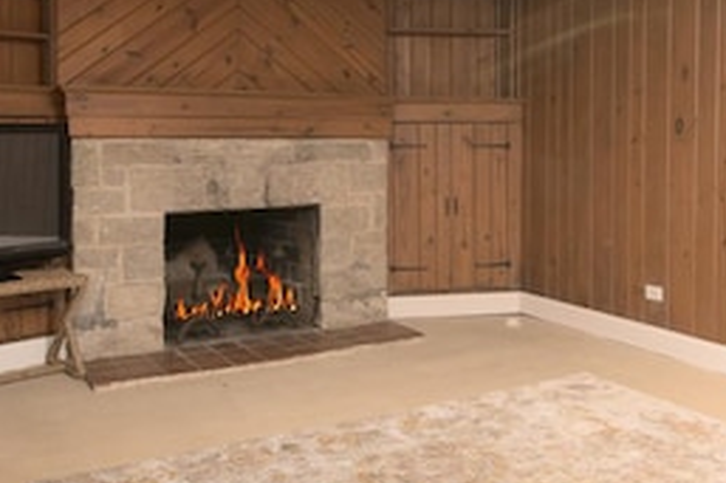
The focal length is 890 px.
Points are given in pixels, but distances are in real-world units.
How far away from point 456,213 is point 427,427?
2614 millimetres

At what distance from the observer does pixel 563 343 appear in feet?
17.4

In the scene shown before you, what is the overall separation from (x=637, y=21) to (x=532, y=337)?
2027 millimetres

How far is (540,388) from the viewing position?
435cm

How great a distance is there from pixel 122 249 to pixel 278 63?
153cm

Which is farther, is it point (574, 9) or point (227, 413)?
point (574, 9)

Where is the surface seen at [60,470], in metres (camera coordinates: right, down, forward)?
(-1.12, 0.85, 3.55)

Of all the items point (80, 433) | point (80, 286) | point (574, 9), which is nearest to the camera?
point (80, 433)

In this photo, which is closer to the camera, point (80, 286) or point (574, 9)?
point (80, 286)

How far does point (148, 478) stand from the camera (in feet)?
11.1

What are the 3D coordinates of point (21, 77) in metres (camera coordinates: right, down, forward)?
(-1.88, -0.93, 5.11)

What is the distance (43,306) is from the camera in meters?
5.07

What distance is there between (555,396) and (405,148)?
2.44 meters

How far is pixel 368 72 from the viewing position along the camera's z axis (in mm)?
5992

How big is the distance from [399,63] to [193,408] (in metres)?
3.00

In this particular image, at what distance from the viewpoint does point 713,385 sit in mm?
4376

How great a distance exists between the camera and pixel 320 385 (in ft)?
14.9

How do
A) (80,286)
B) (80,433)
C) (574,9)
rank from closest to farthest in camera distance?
(80,433), (80,286), (574,9)

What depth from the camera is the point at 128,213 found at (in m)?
5.12

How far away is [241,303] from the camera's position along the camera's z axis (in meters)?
5.77

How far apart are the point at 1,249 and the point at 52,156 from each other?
545 millimetres

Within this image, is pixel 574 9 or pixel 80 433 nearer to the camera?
pixel 80 433

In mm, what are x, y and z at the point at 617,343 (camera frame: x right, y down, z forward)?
(1545, 607, 5269)
